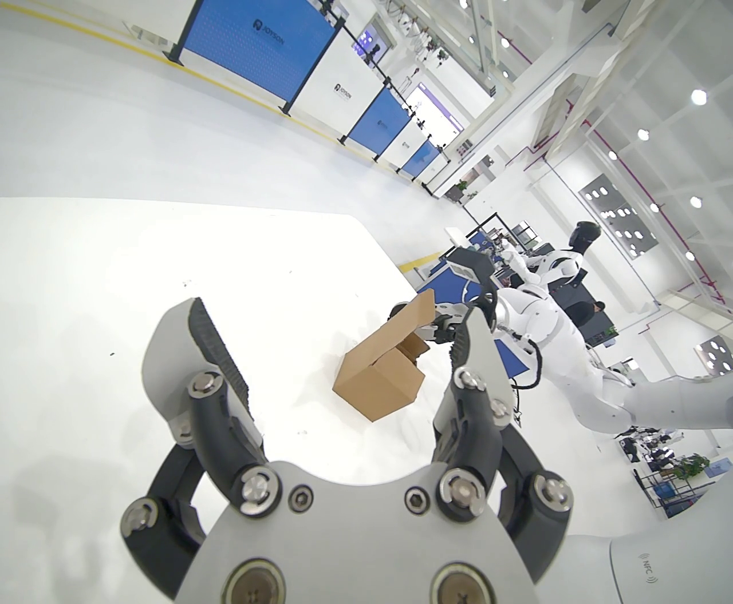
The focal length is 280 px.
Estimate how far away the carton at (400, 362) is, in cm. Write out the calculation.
Actual span ≈ 9.7 cm
Endpoints: (375, 331), (420, 387)
Span in pixels = √((420 - 375)² + (387 - 331)²) = 72 px
Distance from the camera = focal length × actual span / span in pixels = 280 × 9.7 / 72 = 37.7 cm
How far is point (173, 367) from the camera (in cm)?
7.8
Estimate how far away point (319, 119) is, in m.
3.656
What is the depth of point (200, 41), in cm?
210.7
